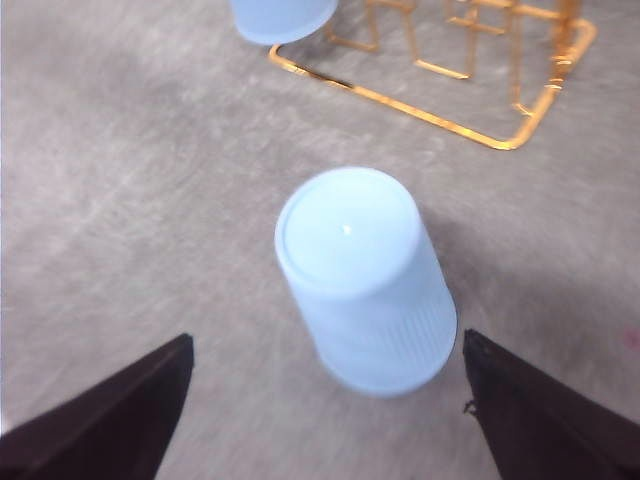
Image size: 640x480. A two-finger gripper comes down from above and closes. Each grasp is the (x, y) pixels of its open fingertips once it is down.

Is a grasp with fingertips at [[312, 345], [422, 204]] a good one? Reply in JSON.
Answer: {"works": true}

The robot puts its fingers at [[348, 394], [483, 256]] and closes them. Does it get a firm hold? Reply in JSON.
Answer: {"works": false, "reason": "slips"}

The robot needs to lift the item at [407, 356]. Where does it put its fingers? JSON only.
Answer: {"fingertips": [[278, 315], [454, 246]]}

